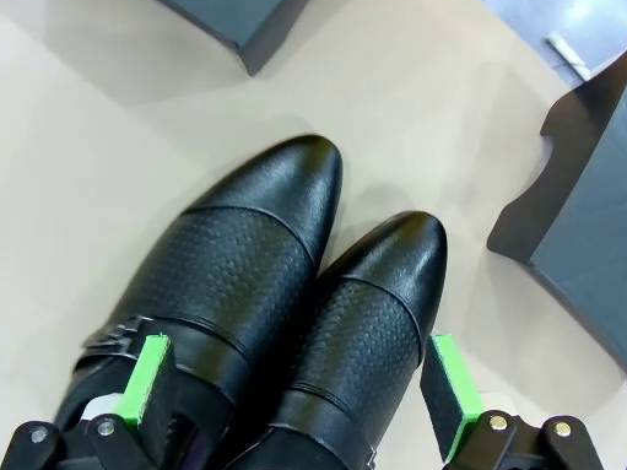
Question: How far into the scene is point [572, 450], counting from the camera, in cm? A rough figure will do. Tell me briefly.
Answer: About 8 centimetres.

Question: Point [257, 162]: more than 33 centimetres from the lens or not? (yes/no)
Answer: No

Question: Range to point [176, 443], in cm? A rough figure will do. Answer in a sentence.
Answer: It's roughly 16 centimetres from the lens.

